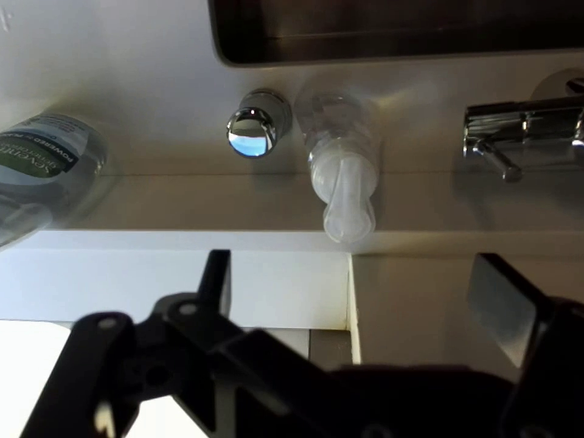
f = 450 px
| width (the small chrome knob at (261, 120)) (cm) | 3.9 |
